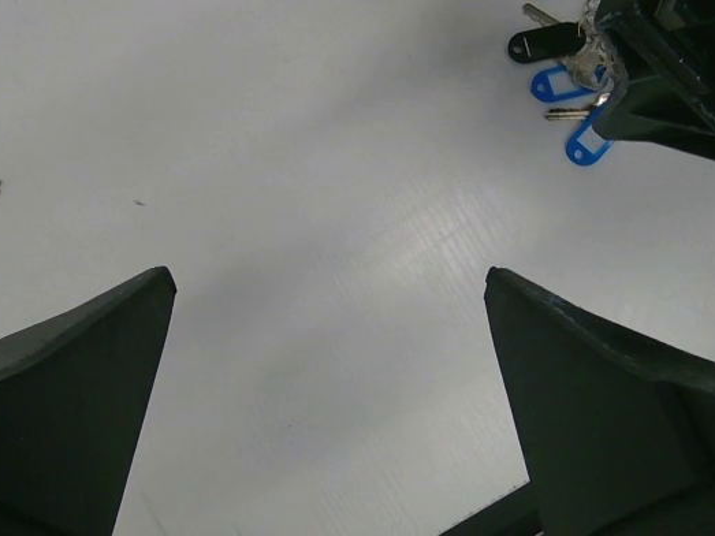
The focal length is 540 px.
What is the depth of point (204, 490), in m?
0.33
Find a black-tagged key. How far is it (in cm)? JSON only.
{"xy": [562, 40], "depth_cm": 34.1}
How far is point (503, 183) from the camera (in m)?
0.34
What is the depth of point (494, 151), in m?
0.34
